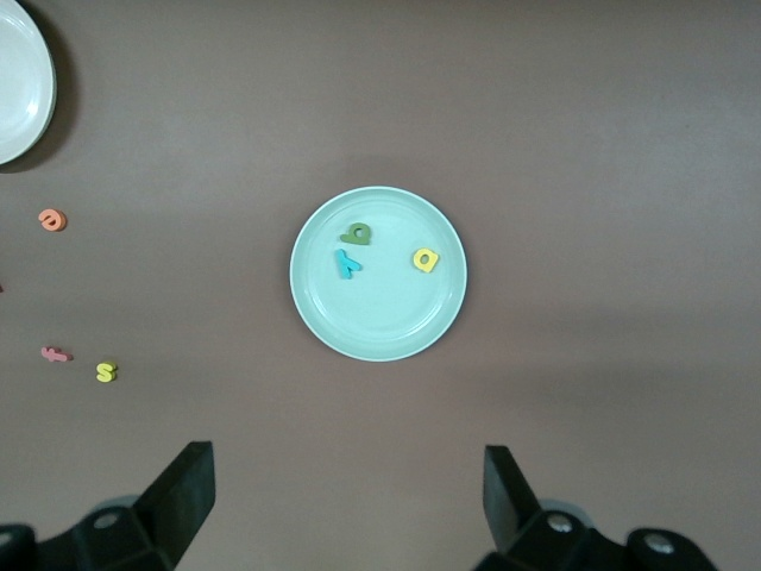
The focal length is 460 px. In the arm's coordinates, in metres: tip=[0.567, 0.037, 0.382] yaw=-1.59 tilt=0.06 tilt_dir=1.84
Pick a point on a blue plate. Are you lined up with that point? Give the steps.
Blue plate: at (387, 312)
Going straight down, the gripper lands at: (389, 295)
Gap right in the picture ≈ -0.004 m
Gap up in the picture ≈ -0.020 m
Picture right, in the arm's axes = (cos(yaw), sin(yaw)) = (cos(-1.59), sin(-1.59)) = (-0.019, -1.000)
Picture up, in the arm's axes = (-sin(yaw), cos(yaw)) = (1.000, -0.019)
Move = gap right * picture right + gap up * picture up = -0.004 * (-0.019, -1.000) + (-0.020) * (1.000, -0.019) = (-0.020, 0.004) m
Goal = tip + move = (0.567, 0.037) + (-0.020, 0.004) = (0.547, 0.041) m
Length of the move = sqrt((-0.020)^2 + 0.004^2) = 0.02040 m
Lined up (within 0.02 m)? 0.02040 >= 0.02, so no
